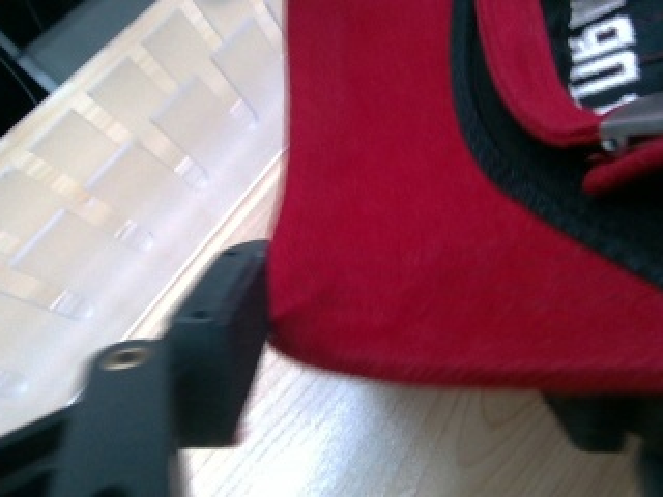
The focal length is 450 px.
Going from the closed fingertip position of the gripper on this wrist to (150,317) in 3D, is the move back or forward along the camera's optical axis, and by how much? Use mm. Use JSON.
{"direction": "forward", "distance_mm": 109}

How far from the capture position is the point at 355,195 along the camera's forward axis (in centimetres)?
15.6

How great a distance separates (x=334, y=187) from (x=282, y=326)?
0.224 feet

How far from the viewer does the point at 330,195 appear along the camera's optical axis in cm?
15.8

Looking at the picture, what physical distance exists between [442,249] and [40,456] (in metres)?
0.094

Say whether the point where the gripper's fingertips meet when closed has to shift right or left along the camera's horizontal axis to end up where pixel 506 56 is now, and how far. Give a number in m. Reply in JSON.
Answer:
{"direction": "right", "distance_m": 0.037}

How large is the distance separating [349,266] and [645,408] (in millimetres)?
79

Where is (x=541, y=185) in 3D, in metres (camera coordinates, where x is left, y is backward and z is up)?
(-0.051, -0.107, 0.015)

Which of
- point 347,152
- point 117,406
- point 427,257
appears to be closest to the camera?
point 117,406

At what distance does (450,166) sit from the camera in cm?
14.6

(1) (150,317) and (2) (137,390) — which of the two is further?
(1) (150,317)

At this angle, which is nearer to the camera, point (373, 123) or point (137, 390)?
point (137, 390)

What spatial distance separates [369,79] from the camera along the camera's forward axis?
0.179 m

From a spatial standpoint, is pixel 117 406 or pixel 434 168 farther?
pixel 434 168

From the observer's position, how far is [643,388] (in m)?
0.065

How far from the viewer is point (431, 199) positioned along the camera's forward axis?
0.140 metres

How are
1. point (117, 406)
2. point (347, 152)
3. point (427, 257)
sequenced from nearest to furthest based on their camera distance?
1. point (117, 406)
2. point (427, 257)
3. point (347, 152)

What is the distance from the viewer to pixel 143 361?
0.219 ft

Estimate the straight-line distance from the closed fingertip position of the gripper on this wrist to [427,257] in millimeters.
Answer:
15

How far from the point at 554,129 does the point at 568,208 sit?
0.059ft

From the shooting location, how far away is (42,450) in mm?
62

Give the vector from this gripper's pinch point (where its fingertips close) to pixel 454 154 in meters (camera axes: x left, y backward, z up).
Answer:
(-0.028, -0.034, 0.039)

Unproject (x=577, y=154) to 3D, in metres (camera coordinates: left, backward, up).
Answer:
(-0.055, -0.099, 0.021)

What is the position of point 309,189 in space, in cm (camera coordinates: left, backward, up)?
(0.8, -16.2, 2.1)

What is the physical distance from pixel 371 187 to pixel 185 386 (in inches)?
4.00

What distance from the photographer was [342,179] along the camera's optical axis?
162 millimetres

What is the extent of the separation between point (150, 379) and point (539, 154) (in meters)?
0.098
